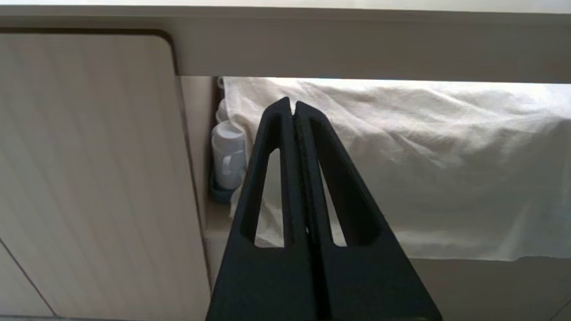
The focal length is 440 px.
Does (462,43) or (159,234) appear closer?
(462,43)

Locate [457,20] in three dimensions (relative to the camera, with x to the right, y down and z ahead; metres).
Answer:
(0.199, -0.163, 0.510)

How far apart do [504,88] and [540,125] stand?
9.7 centimetres

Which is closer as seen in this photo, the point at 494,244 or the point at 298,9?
the point at 298,9

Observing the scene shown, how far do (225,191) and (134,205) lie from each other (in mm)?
199

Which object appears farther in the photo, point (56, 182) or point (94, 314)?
point (94, 314)

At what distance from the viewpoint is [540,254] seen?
89.1 cm

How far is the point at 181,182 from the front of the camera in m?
0.710

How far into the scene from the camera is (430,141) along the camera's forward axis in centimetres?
83.6

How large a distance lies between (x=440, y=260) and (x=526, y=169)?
243 millimetres

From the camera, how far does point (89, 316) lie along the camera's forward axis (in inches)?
43.38

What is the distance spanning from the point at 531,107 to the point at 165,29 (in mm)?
684

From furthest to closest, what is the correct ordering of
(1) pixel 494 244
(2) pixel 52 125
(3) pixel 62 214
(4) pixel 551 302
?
(4) pixel 551 302, (1) pixel 494 244, (3) pixel 62 214, (2) pixel 52 125

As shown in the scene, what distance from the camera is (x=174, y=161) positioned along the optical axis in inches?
26.43

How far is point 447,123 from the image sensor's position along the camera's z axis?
84.7 centimetres

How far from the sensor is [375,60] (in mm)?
552

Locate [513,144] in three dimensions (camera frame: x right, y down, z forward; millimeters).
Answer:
(417, -30, 830)

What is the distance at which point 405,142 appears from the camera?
2.745 feet

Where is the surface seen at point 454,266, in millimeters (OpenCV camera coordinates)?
(345, 216, 936)

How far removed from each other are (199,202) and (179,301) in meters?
0.372

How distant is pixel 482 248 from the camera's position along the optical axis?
883 millimetres

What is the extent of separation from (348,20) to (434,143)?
16.02 inches

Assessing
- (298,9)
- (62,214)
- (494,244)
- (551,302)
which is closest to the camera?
(298,9)
